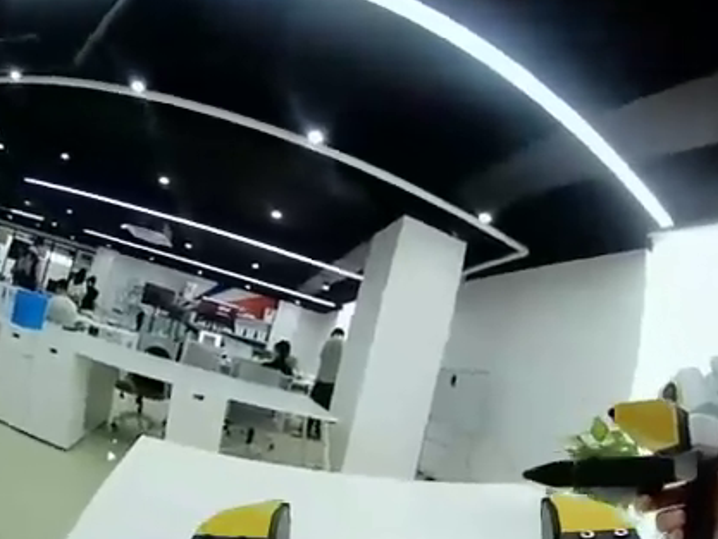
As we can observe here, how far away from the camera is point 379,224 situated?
3854 mm

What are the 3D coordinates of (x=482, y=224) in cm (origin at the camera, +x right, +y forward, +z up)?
(107.8, 308.6, 42.1)

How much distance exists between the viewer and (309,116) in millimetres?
2548

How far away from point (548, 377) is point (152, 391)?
134.90 inches

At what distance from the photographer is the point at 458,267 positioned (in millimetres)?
3242

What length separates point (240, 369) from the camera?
328.6 centimetres

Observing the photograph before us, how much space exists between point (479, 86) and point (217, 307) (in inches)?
166.96

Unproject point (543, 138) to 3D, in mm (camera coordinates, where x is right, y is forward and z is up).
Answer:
(1170, 2100, 928)

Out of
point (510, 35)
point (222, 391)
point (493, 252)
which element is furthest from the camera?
point (493, 252)

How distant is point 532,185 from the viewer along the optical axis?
8.335ft

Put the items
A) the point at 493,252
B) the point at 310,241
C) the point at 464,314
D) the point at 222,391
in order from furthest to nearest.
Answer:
the point at 310,241
the point at 464,314
the point at 493,252
the point at 222,391

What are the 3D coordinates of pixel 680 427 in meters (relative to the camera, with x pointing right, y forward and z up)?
(0.176, 0.127, -0.079)

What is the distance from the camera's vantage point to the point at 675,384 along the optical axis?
19.8 cm

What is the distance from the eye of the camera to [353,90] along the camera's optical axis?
2234 millimetres

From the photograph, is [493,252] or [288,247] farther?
[288,247]

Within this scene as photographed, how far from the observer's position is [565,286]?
281.8 cm

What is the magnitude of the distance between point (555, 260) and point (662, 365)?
1.475m

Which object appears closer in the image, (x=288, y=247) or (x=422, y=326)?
(x=422, y=326)

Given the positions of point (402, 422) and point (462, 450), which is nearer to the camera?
point (402, 422)

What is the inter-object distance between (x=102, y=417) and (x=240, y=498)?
265.3 cm

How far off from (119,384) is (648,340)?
431.1cm

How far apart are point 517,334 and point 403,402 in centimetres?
124.4

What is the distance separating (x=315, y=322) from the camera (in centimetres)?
525.4
